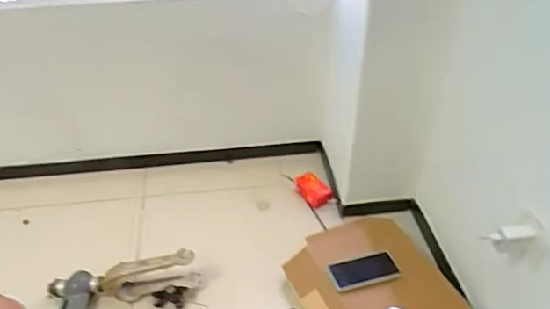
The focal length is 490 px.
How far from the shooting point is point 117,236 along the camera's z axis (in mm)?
1411

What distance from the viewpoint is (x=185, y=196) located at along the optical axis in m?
1.50

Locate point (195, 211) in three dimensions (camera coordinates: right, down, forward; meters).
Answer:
(-0.237, 0.169, 1.453)

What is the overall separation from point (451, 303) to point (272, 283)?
1.361 feet

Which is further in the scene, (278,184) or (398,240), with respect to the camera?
(278,184)

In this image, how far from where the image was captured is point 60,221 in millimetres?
1446

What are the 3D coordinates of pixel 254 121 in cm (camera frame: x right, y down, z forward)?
(-6.7, -10.7, 159.1)

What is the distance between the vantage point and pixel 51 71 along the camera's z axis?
4.538 ft

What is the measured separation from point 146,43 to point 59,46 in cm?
24.2

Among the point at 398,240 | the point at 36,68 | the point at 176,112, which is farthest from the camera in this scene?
the point at 176,112

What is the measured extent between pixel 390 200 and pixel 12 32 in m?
1.15

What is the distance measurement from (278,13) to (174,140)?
51.6 centimetres

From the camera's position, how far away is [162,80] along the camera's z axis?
4.696 ft

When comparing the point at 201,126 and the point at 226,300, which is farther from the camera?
the point at 201,126

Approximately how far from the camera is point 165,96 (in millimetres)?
1472

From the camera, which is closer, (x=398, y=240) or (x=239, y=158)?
(x=398, y=240)

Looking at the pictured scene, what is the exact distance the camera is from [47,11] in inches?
50.76

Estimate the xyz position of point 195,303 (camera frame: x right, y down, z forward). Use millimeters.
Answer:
(-193, 362, 1186)

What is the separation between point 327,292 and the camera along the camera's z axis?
3.722 ft

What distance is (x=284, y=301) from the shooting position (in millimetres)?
1196

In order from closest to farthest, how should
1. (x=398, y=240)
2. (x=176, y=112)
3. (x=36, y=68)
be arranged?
(x=398, y=240), (x=36, y=68), (x=176, y=112)

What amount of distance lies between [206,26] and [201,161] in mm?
458

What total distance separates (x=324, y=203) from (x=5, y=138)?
3.285 ft
